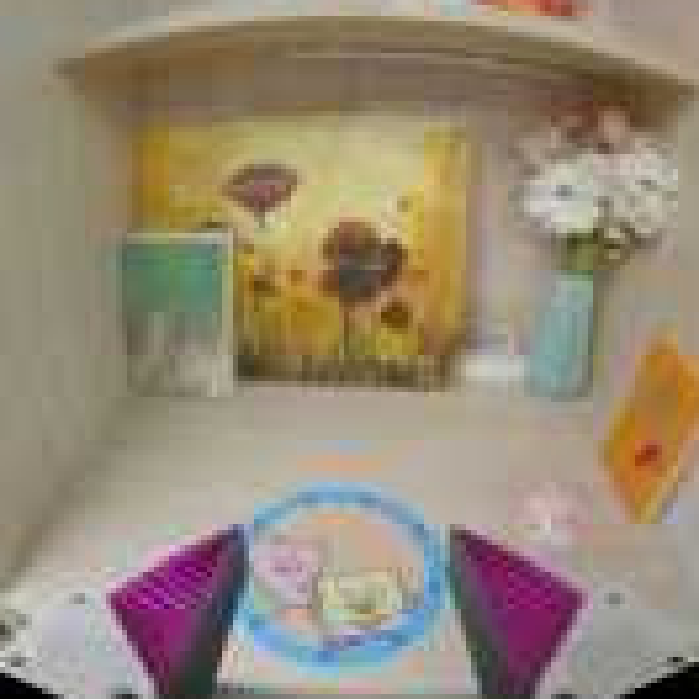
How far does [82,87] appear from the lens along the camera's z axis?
441 millimetres

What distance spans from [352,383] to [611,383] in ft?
1.306

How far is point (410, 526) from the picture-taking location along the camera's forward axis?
46.6 centimetres

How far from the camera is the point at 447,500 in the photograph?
1.650 ft

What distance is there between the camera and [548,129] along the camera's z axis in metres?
0.506

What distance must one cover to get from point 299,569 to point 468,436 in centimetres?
29.6

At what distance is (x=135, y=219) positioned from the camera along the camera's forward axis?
64.8 centimetres

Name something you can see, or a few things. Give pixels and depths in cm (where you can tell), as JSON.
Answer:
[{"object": "light blue vase", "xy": [569, 330], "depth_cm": 59.9}, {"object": "orange card", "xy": [659, 426], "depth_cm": 43.3}, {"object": "desk", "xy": [436, 463], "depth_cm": 55.8}, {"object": "round blue-rimmed mat", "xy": [346, 590], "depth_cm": 39.6}, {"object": "shelf", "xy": [373, 45]}]

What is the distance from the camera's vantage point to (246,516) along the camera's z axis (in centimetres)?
47.8

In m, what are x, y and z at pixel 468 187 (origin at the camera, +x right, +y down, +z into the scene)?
(0.181, -0.245, 0.659)

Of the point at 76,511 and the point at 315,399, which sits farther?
the point at 315,399

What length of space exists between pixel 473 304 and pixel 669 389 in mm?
375

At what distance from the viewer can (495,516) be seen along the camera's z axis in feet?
1.572

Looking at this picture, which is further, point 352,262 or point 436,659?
point 352,262

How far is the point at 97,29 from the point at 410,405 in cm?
69.9

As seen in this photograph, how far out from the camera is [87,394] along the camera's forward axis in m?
0.554

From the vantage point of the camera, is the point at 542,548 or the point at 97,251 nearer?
the point at 542,548

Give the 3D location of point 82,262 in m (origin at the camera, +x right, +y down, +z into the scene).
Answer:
(-0.347, -0.115, 0.523)
